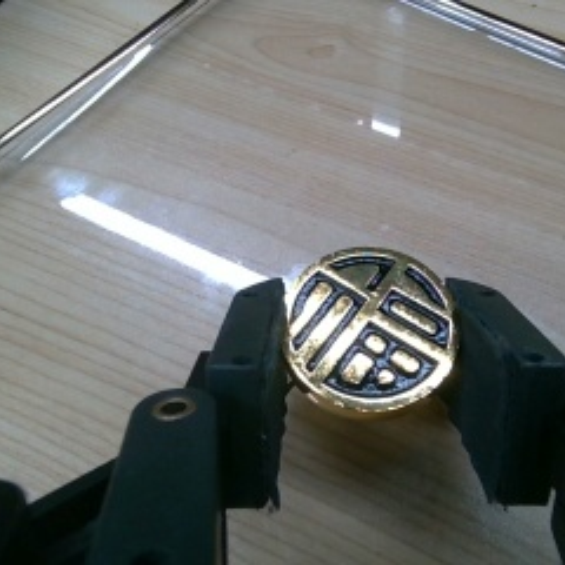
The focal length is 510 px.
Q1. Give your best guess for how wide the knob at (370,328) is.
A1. 2.8 cm

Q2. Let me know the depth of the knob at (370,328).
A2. 8.6 cm

